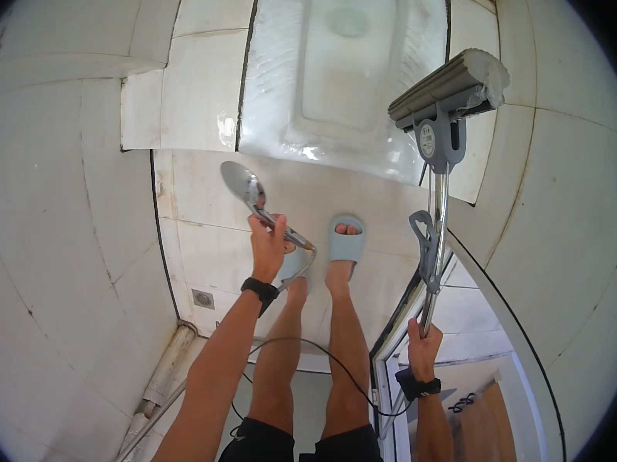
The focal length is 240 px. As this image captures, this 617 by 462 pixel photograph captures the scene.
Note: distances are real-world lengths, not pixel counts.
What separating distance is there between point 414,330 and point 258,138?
1.645ft

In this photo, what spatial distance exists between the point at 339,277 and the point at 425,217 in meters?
0.414

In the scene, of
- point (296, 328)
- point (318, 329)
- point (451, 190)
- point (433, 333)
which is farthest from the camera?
point (318, 329)

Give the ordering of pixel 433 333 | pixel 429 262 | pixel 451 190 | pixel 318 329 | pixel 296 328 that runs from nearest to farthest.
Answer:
pixel 429 262 → pixel 433 333 → pixel 451 190 → pixel 296 328 → pixel 318 329

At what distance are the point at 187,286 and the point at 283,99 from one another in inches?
31.95

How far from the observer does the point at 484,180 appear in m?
0.467

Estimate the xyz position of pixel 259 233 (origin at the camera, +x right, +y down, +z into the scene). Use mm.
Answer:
(-92, 5, 440)

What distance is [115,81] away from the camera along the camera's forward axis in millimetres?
363

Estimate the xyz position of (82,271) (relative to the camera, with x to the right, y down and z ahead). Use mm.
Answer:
(-568, 101, 385)

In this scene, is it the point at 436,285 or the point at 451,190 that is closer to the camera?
the point at 436,285

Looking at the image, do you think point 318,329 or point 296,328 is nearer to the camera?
point 296,328

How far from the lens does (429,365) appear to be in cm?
35.0

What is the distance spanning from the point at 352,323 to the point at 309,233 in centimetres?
30.0

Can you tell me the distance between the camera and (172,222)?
72.8 centimetres

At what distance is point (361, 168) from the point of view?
0.497 metres

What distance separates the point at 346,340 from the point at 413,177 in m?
0.428

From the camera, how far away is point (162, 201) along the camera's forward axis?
69.4cm

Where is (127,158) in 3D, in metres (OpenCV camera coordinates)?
(-0.496, -0.206, 0.493)

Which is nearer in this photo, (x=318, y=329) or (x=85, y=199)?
(x=85, y=199)

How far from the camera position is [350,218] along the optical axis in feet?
2.260

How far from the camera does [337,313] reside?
61.1cm

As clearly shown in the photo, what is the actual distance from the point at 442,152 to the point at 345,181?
1.280 feet

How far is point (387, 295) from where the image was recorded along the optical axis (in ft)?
2.750
